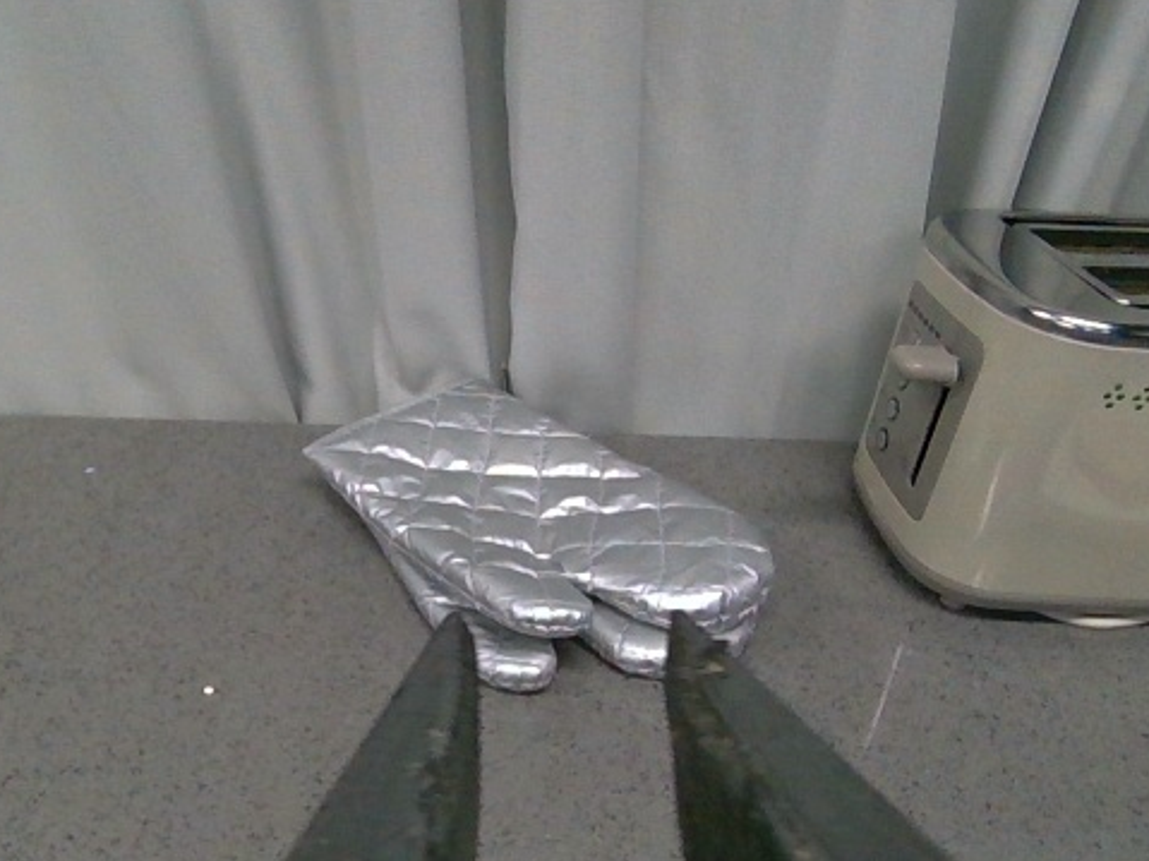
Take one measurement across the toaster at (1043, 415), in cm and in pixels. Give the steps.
Physical span: about 22.6 cm
Edge pixels: (1043, 217), (1043, 612)
Span in the image = 612 - 217 = 395 px
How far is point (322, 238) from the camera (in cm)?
62.8
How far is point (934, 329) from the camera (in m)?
0.506
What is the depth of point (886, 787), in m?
0.431
